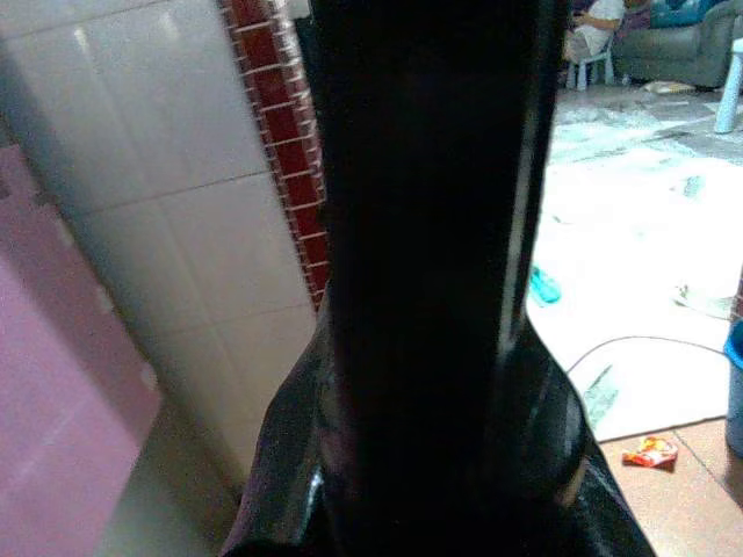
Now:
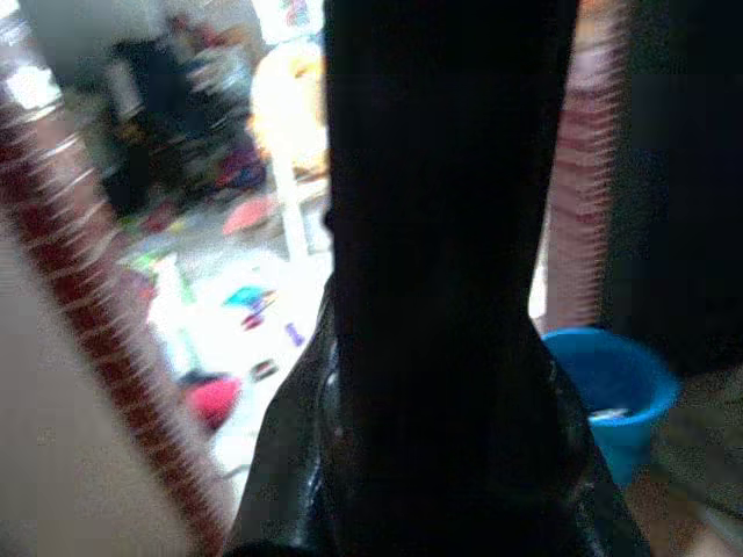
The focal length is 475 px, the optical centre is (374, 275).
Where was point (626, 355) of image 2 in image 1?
out of view
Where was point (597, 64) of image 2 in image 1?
out of view
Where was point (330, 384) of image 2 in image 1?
on the gripper
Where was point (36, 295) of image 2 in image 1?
[280, 224]
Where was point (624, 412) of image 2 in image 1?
out of view
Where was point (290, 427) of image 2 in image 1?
on the gripper
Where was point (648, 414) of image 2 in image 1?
out of view
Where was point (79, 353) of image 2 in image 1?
[305, 281]
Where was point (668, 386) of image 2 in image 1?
out of view
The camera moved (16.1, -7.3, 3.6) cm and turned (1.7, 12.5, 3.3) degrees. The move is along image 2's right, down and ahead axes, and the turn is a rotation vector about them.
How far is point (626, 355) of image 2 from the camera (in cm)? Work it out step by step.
In image 1: out of view, so can't triangulate
Depth by eye ≈ 94.5 cm
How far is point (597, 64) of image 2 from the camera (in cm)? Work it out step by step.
In image 1: out of view, so can't triangulate
Depth by eye ≈ 81.6 cm
